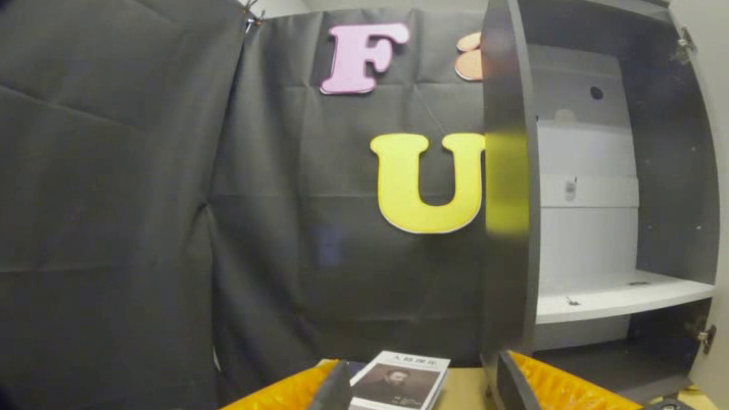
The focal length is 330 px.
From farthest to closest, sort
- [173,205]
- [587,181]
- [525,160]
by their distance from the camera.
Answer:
[173,205] → [587,181] → [525,160]

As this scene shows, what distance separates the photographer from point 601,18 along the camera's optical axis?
17.2 cm

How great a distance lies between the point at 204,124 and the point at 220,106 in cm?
3.9

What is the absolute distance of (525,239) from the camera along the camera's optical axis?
13.8 centimetres

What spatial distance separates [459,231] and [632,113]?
22.8 centimetres

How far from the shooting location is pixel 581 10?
0.171 metres

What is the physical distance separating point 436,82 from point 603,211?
0.850ft

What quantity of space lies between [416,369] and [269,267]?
0.209m

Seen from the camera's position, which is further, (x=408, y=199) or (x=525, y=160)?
(x=408, y=199)

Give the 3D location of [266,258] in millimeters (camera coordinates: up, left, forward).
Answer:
(-69, 114, 362)

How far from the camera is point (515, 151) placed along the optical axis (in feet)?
0.514

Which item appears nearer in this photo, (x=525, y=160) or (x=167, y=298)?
(x=525, y=160)

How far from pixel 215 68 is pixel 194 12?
0.326ft

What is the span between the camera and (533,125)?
134mm

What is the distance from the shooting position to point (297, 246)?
14.21 inches

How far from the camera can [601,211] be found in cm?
22.3

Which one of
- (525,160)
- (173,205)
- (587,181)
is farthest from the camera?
(173,205)

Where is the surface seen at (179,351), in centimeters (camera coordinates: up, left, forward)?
(-18.1, 21.6, 28.9)

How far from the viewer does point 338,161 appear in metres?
0.369

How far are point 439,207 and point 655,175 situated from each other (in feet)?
0.726

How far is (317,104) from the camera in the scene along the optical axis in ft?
1.265

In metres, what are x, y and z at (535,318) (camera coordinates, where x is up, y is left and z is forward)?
(-0.061, -0.077, 0.128)

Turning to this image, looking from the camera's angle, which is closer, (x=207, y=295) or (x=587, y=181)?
(x=587, y=181)
